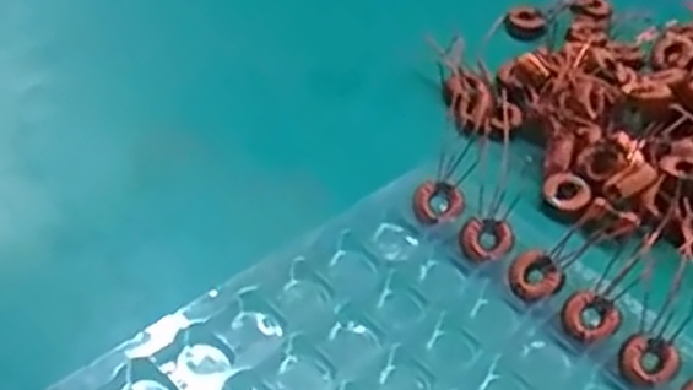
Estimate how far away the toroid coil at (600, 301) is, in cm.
48.7
